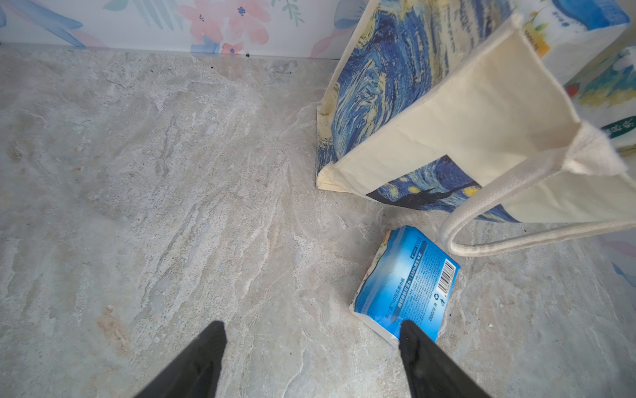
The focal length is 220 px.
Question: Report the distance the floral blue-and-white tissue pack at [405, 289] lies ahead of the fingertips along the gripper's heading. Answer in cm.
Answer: 14.0

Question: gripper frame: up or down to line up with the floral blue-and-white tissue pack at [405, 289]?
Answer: down

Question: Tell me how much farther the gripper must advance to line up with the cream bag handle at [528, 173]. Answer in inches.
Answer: 2.2

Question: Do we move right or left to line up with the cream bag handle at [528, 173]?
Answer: right

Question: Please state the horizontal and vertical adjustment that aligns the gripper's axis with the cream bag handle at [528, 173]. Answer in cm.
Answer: 12.0 right and 4.6 up

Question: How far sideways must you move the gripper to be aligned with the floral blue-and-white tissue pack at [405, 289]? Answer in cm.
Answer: 11.5 right

